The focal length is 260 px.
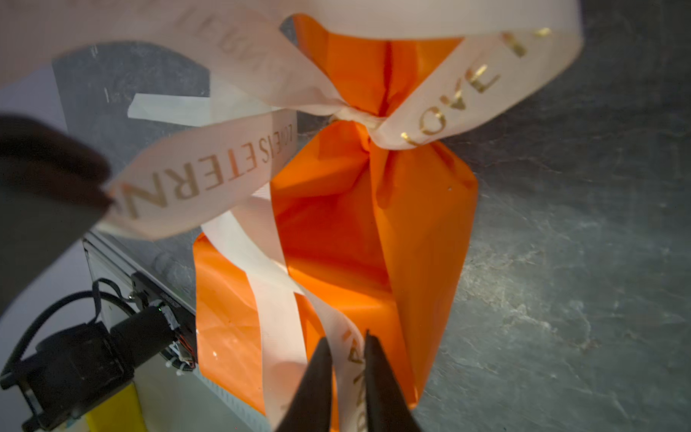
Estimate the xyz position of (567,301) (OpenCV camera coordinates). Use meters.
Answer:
(0.118, 0.043, 0.137)

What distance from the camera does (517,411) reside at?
0.555 ft

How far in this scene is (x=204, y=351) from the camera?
150mm

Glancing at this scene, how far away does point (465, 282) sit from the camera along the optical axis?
0.161 meters

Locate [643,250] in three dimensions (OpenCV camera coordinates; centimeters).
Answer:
(13.6, 1.5, 11.6)

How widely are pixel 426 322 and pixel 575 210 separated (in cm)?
9.4

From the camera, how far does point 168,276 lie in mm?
378

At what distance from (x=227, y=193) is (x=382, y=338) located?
75 mm

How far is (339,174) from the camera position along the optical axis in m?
0.120

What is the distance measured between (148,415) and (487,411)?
793mm

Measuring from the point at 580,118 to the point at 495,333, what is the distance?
120mm

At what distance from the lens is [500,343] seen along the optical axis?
0.161 metres

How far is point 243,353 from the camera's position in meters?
0.147

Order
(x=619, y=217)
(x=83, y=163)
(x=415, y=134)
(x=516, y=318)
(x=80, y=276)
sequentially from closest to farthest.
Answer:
(x=83, y=163)
(x=415, y=134)
(x=619, y=217)
(x=516, y=318)
(x=80, y=276)

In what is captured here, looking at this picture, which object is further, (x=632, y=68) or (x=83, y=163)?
(x=632, y=68)

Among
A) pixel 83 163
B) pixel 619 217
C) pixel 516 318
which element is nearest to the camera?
pixel 83 163

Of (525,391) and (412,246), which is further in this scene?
(525,391)

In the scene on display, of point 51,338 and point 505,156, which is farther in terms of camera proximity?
point 51,338

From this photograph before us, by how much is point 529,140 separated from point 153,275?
49.1 cm

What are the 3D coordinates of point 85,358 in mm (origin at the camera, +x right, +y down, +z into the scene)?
(-289, 147, 294)

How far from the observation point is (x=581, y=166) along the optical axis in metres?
0.118

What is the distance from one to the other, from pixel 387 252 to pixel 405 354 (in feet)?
0.119

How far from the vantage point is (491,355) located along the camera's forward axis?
0.547 feet
